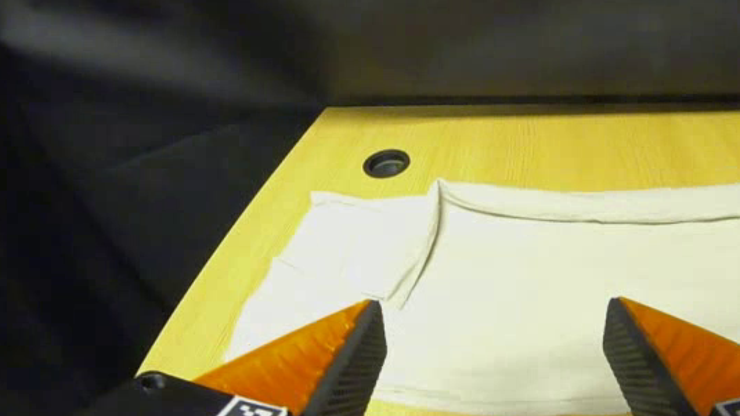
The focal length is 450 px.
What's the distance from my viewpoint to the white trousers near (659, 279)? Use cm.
29.5

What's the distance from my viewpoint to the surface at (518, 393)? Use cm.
27.0

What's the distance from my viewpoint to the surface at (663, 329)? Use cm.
11.2

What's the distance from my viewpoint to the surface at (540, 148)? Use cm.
45.9

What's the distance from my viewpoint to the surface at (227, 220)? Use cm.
70.9

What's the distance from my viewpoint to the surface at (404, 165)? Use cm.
49.3

